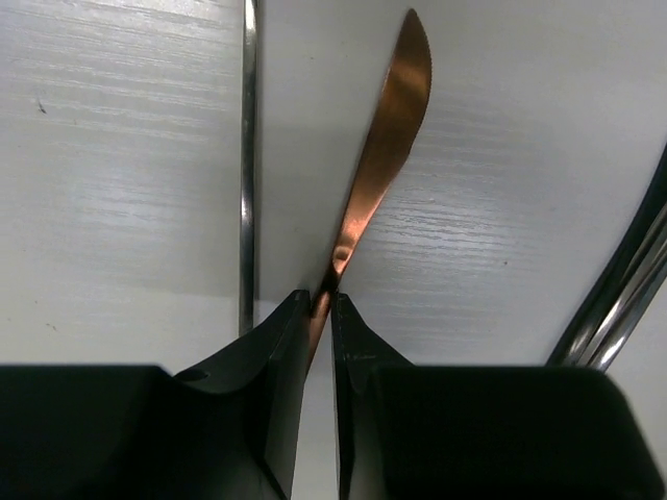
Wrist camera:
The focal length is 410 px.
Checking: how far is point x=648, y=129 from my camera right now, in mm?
Approximately 130 mm

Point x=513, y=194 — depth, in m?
Approximately 0.137 m

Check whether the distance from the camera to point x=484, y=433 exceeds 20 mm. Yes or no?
Yes

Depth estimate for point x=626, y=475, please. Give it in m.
Approximately 0.029 m

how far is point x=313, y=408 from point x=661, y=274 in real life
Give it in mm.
Approximately 155 mm

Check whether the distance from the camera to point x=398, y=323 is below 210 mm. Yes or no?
Yes

